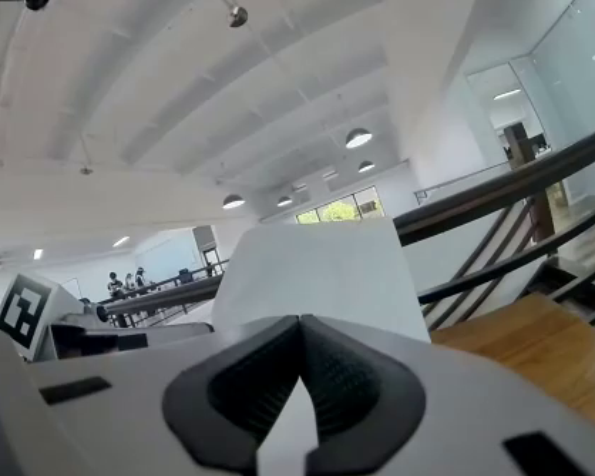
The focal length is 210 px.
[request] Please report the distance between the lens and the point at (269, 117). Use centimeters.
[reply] 394.9
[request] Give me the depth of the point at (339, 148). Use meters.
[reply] 5.652
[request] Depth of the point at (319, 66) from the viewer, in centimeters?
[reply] 298.0
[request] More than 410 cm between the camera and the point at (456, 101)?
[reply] No
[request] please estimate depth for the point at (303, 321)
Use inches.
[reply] 4.0
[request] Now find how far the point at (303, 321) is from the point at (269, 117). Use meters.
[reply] 4.609
